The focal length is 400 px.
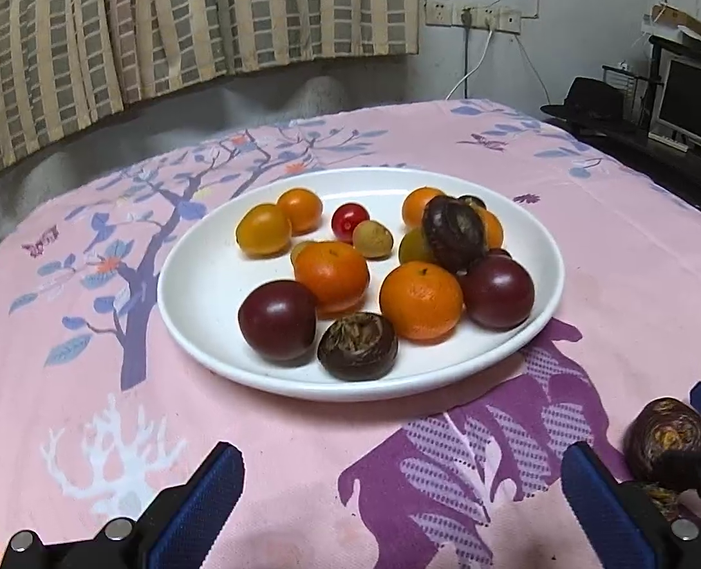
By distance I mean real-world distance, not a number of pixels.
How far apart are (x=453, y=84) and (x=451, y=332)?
3.714 feet

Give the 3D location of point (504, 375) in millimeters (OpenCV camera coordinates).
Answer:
(78, 45, 185)

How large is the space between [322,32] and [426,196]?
0.77 m

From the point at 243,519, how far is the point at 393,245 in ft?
0.69

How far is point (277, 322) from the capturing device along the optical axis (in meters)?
0.18

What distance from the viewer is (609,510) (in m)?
0.07

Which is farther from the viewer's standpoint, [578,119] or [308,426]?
[578,119]

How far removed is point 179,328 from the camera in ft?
0.62

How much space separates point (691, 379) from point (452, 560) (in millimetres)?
176

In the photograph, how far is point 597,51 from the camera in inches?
42.25

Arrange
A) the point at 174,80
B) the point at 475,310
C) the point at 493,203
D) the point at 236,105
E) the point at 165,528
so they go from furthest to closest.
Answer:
the point at 236,105 → the point at 174,80 → the point at 493,203 → the point at 475,310 → the point at 165,528

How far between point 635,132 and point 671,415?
3.931 feet

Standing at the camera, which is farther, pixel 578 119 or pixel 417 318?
pixel 578 119

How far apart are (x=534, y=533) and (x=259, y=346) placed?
149mm

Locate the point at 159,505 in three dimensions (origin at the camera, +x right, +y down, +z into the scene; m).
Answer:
(-0.047, 0.050, 0.075)

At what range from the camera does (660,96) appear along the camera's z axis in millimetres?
1042

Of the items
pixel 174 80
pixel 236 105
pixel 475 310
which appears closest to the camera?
pixel 475 310

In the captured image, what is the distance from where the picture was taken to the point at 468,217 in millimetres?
210

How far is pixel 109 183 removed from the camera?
21.10 inches

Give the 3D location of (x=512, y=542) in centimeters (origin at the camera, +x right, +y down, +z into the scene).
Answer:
(6.1, 9.9, 12.0)

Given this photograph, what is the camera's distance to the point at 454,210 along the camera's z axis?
20.8 cm

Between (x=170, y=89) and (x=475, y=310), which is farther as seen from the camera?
(x=170, y=89)

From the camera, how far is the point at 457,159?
0.45 metres
